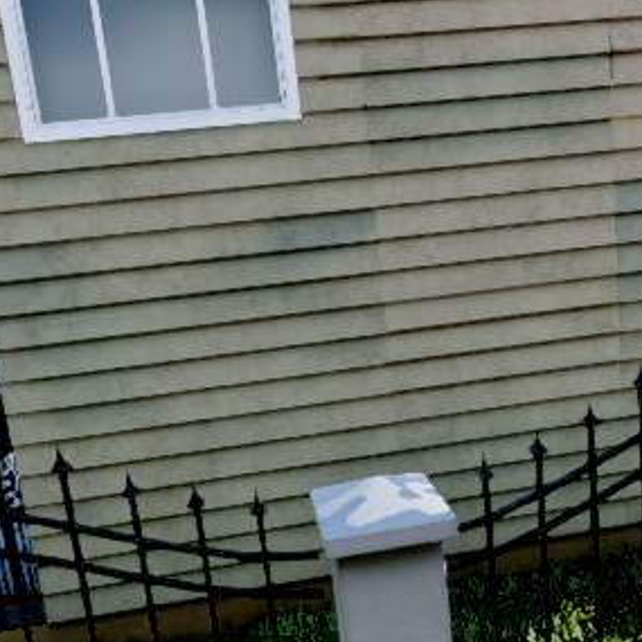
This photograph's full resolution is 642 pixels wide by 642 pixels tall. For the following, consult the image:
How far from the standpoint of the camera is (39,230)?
17.8ft

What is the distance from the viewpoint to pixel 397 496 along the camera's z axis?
235 cm

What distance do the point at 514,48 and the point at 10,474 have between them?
835 centimetres

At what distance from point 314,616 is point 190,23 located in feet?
15.8

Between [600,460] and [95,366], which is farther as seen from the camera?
[95,366]

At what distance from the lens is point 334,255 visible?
5.71m

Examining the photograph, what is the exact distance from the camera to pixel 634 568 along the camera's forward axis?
6134mm

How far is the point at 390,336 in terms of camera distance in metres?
5.84

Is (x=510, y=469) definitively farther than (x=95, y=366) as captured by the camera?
Yes

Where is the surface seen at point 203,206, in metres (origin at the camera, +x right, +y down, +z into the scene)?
(-0.87, -0.85, 5.55)

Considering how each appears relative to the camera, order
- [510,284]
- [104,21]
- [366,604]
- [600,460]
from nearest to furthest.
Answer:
[366,604]
[600,460]
[104,21]
[510,284]

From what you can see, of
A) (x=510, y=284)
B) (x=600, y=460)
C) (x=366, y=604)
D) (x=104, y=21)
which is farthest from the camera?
(x=510, y=284)

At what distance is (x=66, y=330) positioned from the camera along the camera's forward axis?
218 inches

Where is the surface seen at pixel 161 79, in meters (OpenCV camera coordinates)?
(-1.16, -1.75, 5.47)

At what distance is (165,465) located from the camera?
18.9 ft

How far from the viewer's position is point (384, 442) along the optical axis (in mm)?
5930

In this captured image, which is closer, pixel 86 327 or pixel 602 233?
pixel 86 327

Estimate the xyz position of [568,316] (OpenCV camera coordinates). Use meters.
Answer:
(2.09, -0.02, 5.98)

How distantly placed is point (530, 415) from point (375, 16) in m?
3.42

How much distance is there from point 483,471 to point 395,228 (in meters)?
3.48

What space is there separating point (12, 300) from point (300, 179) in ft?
7.67

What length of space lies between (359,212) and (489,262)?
115cm

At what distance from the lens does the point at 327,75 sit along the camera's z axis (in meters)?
5.55
